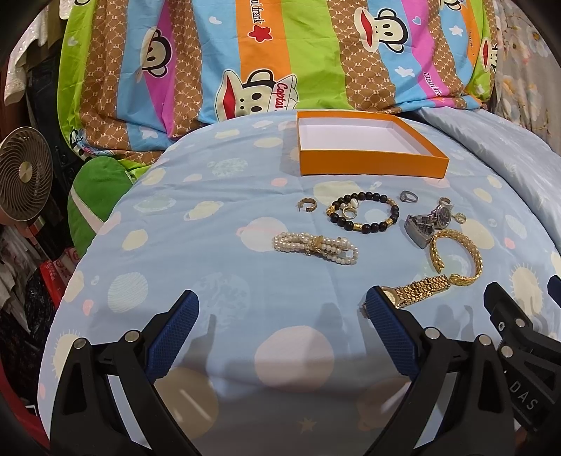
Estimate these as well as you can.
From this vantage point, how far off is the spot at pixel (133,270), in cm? 17.1
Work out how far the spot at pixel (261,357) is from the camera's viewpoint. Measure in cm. 11.5
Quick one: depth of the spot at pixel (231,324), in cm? 13.3
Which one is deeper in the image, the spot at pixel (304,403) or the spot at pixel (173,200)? spot at pixel (173,200)
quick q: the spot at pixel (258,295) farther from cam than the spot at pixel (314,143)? no
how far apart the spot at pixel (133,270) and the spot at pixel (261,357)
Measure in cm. 14.7
